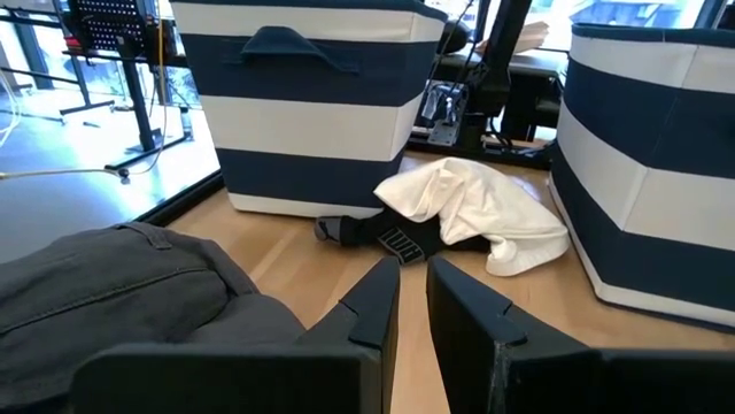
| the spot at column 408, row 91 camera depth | 38.1 cm. |
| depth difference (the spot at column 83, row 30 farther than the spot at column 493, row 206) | 165.2 cm. |
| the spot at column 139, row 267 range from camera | 26.1 cm. |
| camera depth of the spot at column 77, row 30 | 209.1 cm. |
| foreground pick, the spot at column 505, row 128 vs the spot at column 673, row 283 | The spot at column 673, row 283. |
